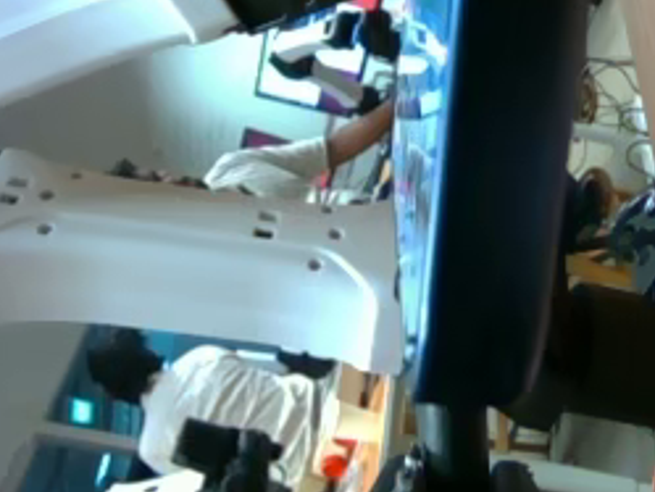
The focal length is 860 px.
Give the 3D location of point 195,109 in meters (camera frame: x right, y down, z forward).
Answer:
(-0.571, -0.622, 3.977)

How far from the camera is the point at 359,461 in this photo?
5.575ft

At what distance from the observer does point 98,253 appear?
364 millimetres

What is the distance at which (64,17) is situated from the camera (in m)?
0.285

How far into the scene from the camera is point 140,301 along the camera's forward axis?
37.7 cm

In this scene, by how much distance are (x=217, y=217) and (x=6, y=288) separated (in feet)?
0.290

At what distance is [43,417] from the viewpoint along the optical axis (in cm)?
429.1

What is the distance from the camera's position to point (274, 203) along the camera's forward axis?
380mm

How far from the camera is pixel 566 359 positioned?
0.369 metres

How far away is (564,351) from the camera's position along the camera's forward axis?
0.371 m

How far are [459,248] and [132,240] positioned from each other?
31.8cm

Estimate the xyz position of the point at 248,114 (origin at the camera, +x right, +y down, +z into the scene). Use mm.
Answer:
(-339, -601, 3966)

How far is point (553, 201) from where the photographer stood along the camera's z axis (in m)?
0.053

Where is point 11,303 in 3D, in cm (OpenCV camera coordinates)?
(-12.6, 2.3, 38.1)

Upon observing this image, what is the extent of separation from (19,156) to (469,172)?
0.363 m
